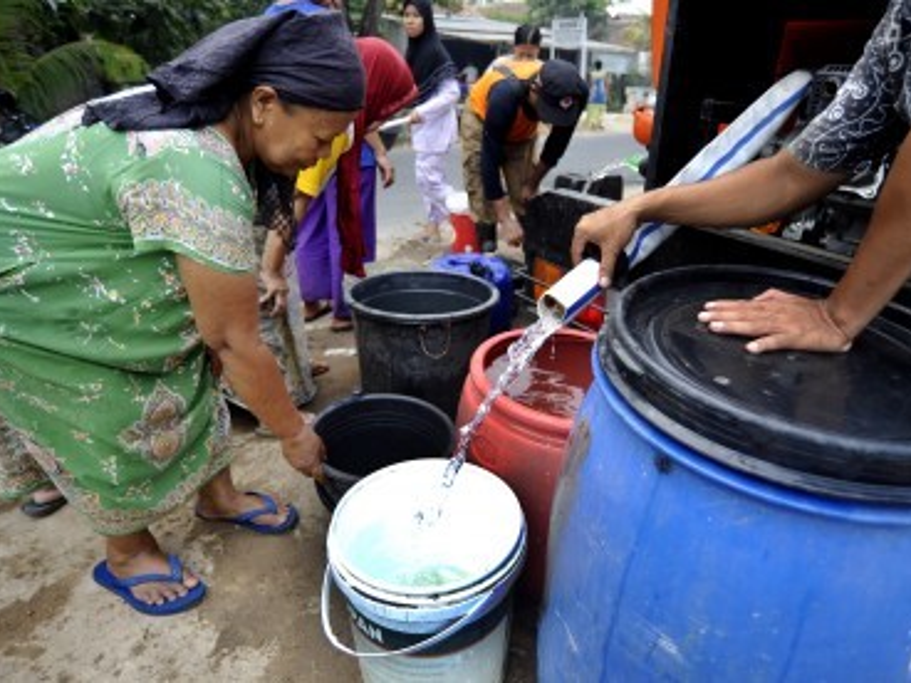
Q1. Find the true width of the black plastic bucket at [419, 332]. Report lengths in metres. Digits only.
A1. 0.392

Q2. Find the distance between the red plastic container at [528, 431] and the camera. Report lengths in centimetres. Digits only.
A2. 137.3

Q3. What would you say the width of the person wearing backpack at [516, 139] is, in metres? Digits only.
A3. 0.403

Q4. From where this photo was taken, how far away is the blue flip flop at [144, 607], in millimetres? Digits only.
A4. 1514

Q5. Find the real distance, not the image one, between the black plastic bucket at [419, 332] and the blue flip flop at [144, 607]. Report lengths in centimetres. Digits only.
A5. 79.7

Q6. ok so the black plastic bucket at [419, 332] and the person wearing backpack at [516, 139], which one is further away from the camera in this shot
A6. person wearing backpack

